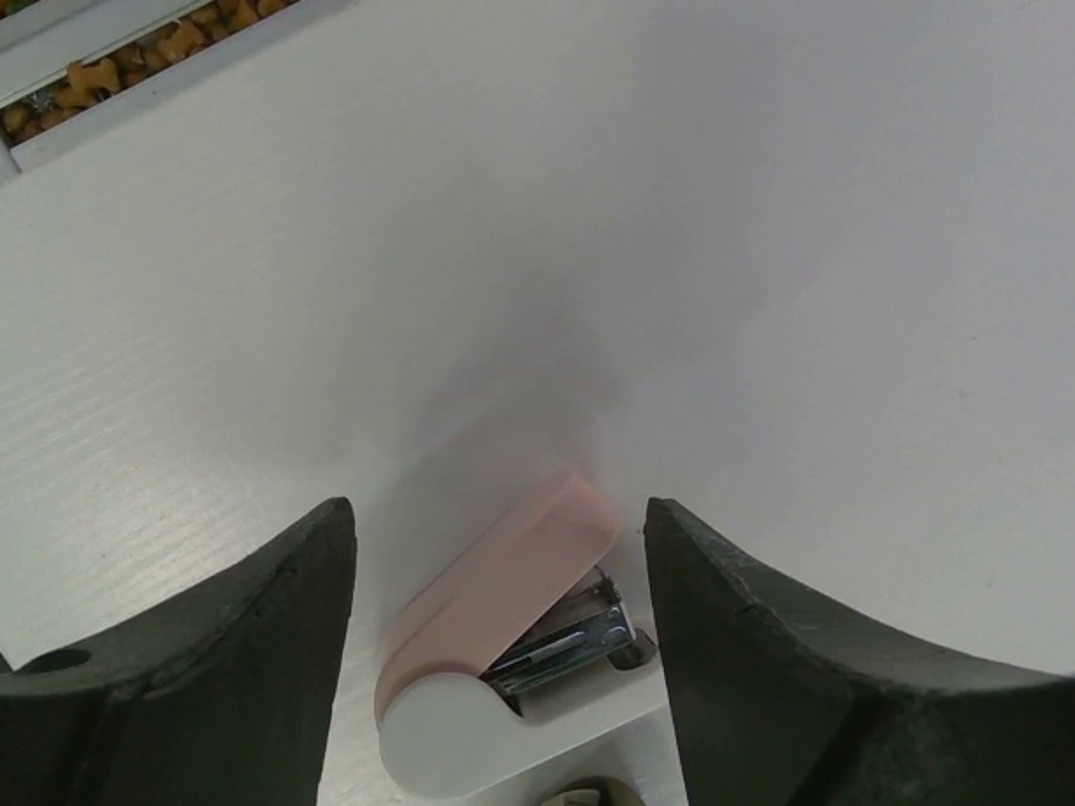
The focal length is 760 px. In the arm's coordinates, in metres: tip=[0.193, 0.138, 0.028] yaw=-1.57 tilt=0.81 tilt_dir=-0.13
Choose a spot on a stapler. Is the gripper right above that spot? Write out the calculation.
Stapler: at (505, 589)
Going straight down, the gripper lands at: (488, 498)
Offset right in the image ≈ 0.001 m
Offset up in the image ≈ -0.015 m
Image right, in the arm's axes = (cos(yaw), sin(yaw)) = (cos(-1.57), sin(-1.57)) = (0.001, -1.000)
Image up, in the arm's axes = (-sin(yaw), cos(yaw)) = (1.000, 0.001)
Move = offset right · image right + offset up · image up = 0.001 · (0.001, -1.000) + (-0.015) · (1.000, 0.001) = (-0.015, -0.001) m
New position = tip + move = (0.193, 0.138) + (-0.015, -0.001) = (0.178, 0.137) m
Distance to move = √((-0.015)² + (-0.001)²) = 0.015 m
Lined up (within 0.02 m)? 0.015 < 0.02, so yes
